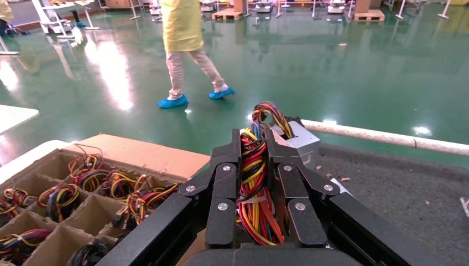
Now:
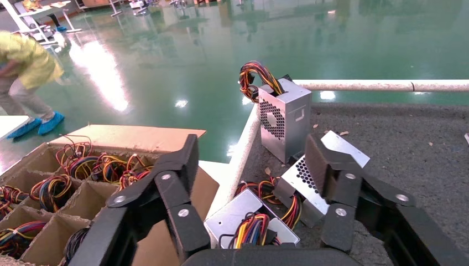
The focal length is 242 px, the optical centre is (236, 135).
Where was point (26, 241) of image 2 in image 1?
[28, 249]
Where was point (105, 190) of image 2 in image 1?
[110, 206]
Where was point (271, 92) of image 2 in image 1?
[281, 135]
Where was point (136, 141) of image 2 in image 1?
[146, 160]
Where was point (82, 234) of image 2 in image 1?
[87, 253]
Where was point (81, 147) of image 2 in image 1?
[92, 158]
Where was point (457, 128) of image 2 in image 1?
[454, 190]
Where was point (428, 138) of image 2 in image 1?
[425, 196]
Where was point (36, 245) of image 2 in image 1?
[38, 255]
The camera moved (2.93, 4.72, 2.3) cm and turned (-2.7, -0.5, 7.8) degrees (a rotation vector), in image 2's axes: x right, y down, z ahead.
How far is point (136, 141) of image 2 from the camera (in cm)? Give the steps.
In image 1: (146, 160)
Lens distortion: small
Corrected for the turn = (146, 160) rotated by (2.7, 0.5, -7.8) degrees = (152, 160)
Disparity in y = 160 - 141 = 19 px
Pixels from centre = 160 - 135 = 25 px
Depth = (focal length * move down - pixels from centre * move ahead) / disparity = (242 * 4.72 - 25 * 2.3) / 19 = (1142.24 - 57.5) / 19 = 1084.74 / 19 = 57.1 cm
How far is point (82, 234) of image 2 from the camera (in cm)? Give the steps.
In image 1: (87, 253)
Lens distortion: small
Corrected for the turn = (87, 253) rotated by (2.7, 0.5, -7.8) degrees = (109, 257)
Disparity in x = 109 - 82 = 27 px
Pixels from centre = 109 - 236 = -127 px
Depth = (focal length * move right - pixels from centre * move ahead) / disparity = (242 * 2.93 - (-127) * 2.3) / 27 = (709.06 - (-292.1)) / 27 = 1001.16 / 27 = 37.1 cm
